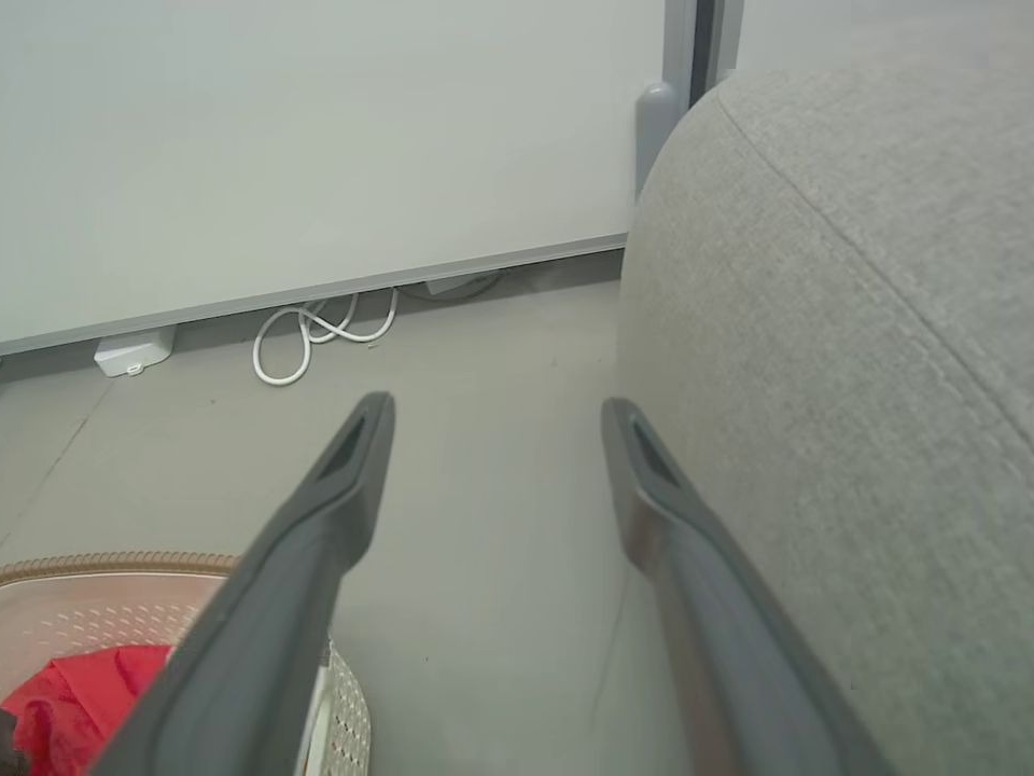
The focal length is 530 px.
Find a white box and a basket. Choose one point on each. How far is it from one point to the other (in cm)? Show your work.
White box: pixel (131, 355), depth ≈ 71.2 cm
Basket: pixel (66, 566), depth ≈ 32.6 cm
Offset across the image ≈ 27.9 cm
Depth offset = 71.2 - 32.6 = 38.6 cm
Distance = √(offset across the image² + depth offset²) = √(27.9² + 38.6²) = 47.6 cm
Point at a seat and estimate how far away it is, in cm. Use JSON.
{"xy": [949, 322], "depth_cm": 11.5}
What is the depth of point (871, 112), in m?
0.172
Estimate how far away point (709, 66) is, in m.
0.512
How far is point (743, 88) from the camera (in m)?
0.237
